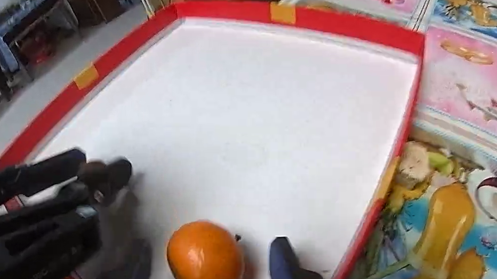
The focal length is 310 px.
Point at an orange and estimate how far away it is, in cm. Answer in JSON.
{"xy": [206, 259], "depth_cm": 11.5}
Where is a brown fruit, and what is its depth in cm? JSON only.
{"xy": [100, 173], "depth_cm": 16.3}
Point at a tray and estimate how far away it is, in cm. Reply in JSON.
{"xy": [336, 21], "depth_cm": 21.0}
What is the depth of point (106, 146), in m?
0.224
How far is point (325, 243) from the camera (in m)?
0.135
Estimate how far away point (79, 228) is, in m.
0.103
